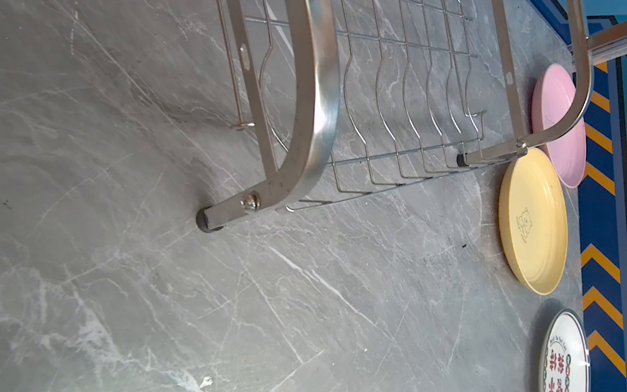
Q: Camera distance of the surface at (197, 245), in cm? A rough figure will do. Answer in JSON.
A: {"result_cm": 25}
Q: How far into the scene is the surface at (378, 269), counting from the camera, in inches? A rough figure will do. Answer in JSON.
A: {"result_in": 13}
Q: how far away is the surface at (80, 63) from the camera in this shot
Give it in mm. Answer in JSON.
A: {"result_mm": 234}
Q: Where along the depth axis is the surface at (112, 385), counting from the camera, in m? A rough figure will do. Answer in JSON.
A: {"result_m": 0.22}
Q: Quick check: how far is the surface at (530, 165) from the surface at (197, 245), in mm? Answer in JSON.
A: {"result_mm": 478}
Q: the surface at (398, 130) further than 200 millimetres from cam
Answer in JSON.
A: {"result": true}
